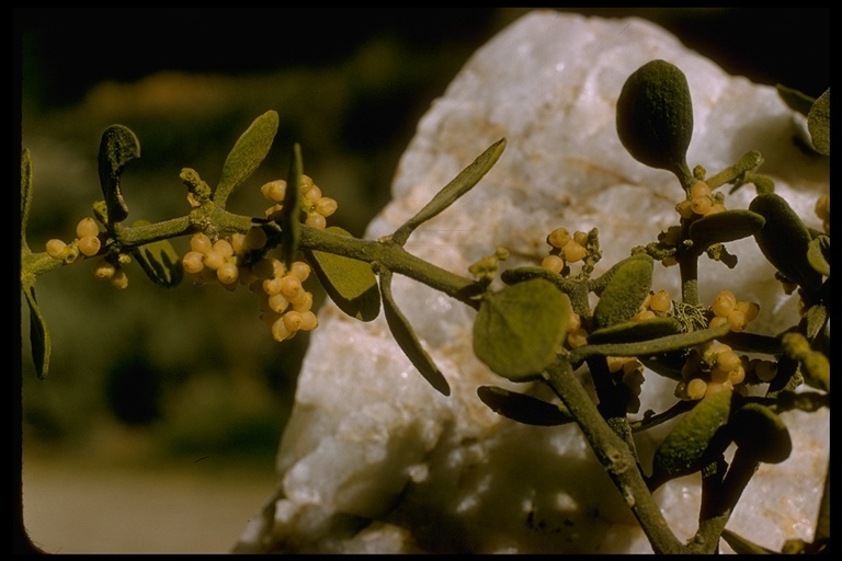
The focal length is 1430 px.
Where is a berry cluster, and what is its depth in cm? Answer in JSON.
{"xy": [257, 277], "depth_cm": 28.7}
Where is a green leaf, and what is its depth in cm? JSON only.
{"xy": [409, 338], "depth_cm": 28.0}
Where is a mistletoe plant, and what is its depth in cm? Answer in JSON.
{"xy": [531, 301], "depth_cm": 26.2}
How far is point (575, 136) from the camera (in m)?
0.41
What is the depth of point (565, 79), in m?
0.42
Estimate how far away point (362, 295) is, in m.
0.30
